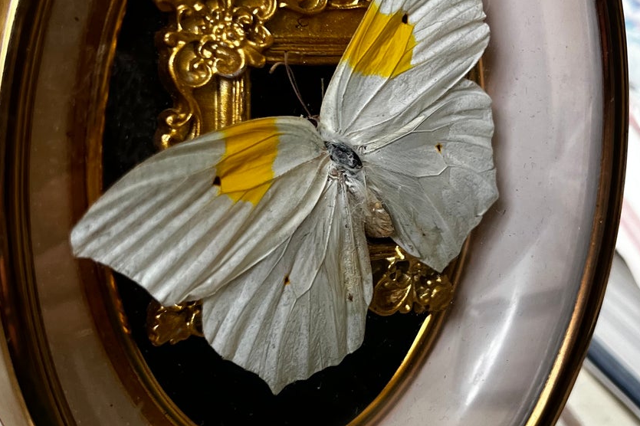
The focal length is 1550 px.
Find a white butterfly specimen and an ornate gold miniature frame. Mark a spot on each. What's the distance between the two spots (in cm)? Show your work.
White butterfly specimen: pixel (324, 179), depth ≈ 23.6 cm
Ornate gold miniature frame: pixel (222, 93), depth ≈ 23.5 cm
Offset across the image ≈ 2.0 cm
Depth offset = 23.6 - 23.5 = 0.1 cm
Straight-line distance = sqrt(offset across the image^2 + depth offset^2) = sqrt(2.0^2 + 0.1^2) = 2.0 cm
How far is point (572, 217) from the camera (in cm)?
27.0
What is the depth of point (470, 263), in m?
0.273
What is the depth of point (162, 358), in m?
0.234
